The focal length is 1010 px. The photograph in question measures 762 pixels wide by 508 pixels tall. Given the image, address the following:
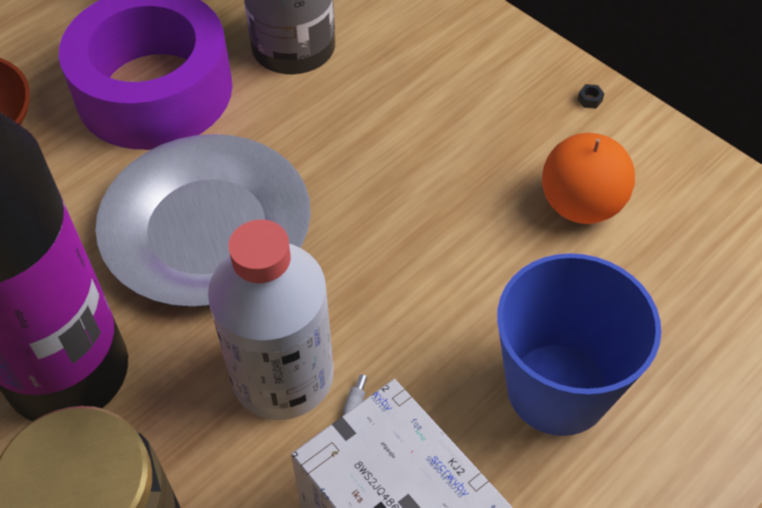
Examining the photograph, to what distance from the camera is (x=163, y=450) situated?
58.5 centimetres

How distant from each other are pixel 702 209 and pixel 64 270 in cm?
41.8

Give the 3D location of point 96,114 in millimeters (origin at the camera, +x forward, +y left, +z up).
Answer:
(696, 197, 96)

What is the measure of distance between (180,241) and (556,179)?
0.248 m

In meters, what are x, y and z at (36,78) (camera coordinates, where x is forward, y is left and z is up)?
(0.756, 0.259, 0.132)

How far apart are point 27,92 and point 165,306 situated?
0.644 ft

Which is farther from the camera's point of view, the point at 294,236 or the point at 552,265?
the point at 294,236

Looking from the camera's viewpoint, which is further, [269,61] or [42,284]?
[269,61]

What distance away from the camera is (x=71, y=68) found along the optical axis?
694mm

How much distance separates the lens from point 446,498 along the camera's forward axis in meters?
0.489

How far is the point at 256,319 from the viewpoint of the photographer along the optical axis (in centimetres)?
51.4

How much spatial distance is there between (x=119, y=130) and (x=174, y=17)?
97mm

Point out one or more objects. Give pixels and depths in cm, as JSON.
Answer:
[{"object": "plate", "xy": [194, 212], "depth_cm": 67.8}]

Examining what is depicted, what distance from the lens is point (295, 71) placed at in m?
0.754

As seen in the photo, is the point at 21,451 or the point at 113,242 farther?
the point at 113,242

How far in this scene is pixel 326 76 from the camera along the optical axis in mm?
755

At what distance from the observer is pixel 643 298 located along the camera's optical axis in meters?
0.551

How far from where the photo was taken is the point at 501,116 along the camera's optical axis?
2.400 feet
